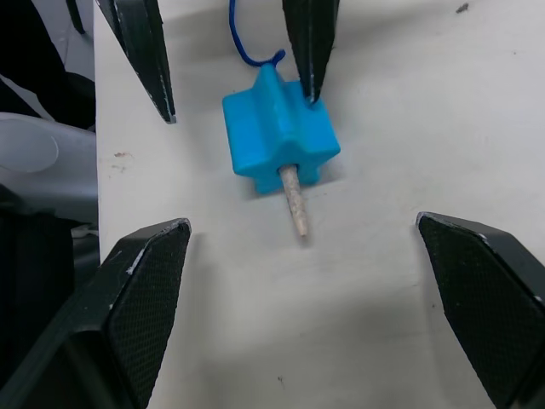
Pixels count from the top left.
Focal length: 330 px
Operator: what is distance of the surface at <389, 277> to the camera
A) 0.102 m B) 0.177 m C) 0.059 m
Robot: A
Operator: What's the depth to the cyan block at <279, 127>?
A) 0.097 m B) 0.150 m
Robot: A
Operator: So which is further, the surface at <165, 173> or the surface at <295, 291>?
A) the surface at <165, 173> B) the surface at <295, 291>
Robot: A
